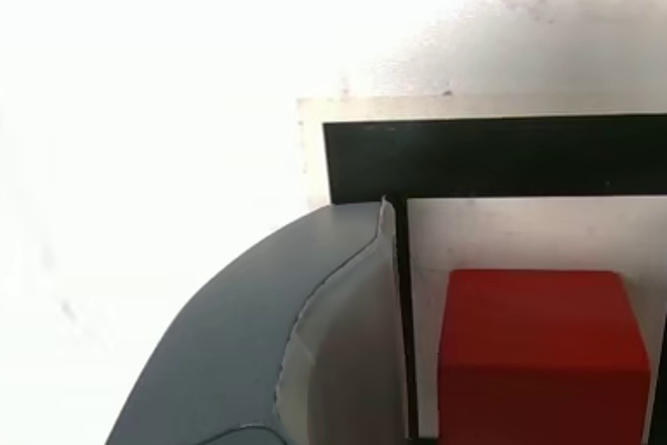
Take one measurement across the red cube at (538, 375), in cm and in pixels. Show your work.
True span ≈ 3.8 cm
Endpoints: (440, 374), (648, 378)
Span in the image = √((648 − 440)² + (378 − 374)²) = 208 px
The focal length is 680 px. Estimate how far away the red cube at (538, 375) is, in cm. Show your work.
Distance from the camera = focal length × true span / span in the image = 680 × 3.8 / 208 = 12.4 cm
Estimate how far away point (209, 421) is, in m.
0.077
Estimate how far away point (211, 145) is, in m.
0.158
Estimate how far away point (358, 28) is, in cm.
14.2
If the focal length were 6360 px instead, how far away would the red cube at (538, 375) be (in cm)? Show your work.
Distance from the camera = focal length × true span / span in the image = 6360 × 3.8 / 208 = 116.2 cm
